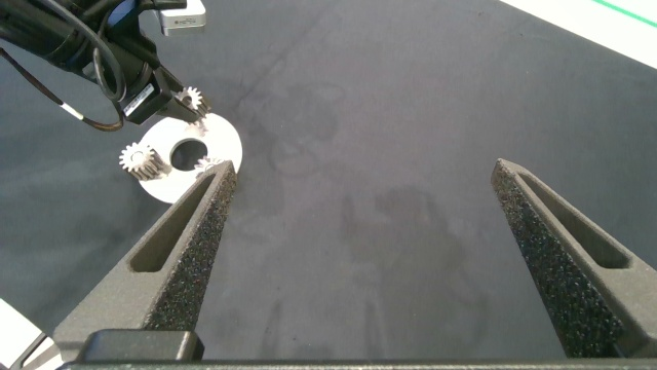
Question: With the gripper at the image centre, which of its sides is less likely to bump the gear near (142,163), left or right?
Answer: Right

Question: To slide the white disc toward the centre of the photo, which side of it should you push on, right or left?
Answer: Left

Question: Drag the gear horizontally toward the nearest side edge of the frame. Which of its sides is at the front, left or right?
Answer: Left

